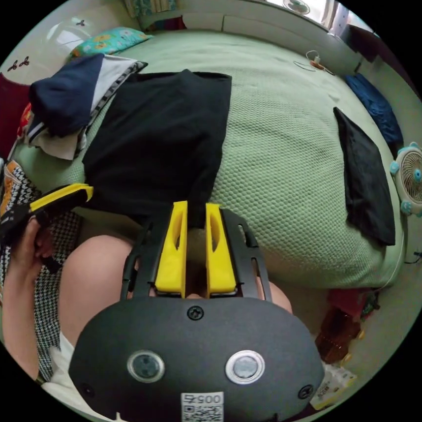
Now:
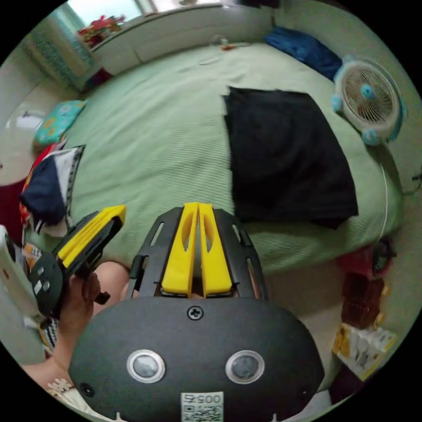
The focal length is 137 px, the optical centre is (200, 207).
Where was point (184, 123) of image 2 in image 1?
[302, 105]
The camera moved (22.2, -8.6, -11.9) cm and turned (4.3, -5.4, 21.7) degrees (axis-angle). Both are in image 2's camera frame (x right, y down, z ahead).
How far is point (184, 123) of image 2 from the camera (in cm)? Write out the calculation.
Match in image 1: (302, 105)
Lens distortion: too large to triangulate
Depth by eye: about 35.9 cm
